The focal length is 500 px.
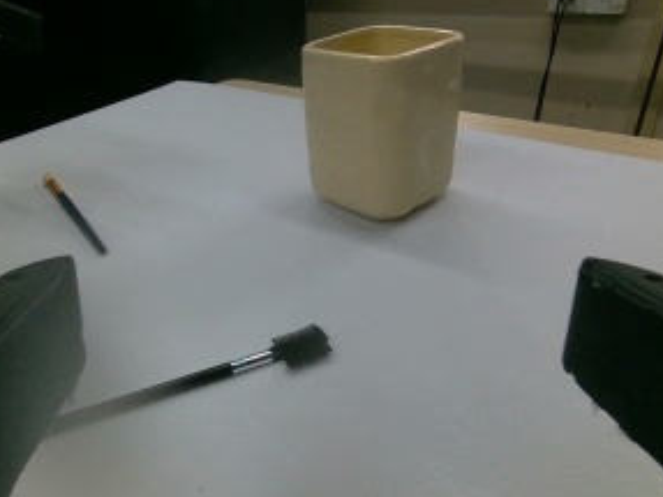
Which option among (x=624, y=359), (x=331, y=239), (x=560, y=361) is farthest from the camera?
(x=331, y=239)

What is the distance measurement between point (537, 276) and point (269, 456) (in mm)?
178

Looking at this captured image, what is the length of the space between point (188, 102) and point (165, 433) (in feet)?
1.616

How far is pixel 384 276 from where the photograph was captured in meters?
0.295

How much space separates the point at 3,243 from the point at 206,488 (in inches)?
10.45

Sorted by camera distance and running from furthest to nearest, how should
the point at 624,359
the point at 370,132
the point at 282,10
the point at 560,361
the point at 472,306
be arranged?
the point at 282,10 > the point at 370,132 > the point at 472,306 > the point at 560,361 > the point at 624,359

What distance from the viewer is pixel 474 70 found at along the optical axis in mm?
1491

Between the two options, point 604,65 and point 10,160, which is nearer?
point 10,160

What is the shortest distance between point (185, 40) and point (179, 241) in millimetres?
875

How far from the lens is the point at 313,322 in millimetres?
264

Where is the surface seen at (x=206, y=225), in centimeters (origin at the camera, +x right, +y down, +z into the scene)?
(-9.0, -1.7, 35.3)

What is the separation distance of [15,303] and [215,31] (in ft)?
3.936

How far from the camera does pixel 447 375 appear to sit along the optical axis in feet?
0.758

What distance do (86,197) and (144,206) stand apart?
62 millimetres

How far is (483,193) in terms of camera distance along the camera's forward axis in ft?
1.228

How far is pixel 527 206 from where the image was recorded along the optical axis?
35.5cm

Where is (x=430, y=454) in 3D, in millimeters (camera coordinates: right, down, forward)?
(37, 79, 199)

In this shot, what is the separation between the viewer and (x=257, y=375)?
0.234 metres

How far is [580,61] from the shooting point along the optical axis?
1.342m

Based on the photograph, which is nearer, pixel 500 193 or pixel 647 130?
pixel 500 193

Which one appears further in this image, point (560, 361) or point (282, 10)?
point (282, 10)

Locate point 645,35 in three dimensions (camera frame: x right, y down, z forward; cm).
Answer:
(73.5, -50.2, 125.3)

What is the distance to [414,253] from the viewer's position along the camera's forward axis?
31.3 cm
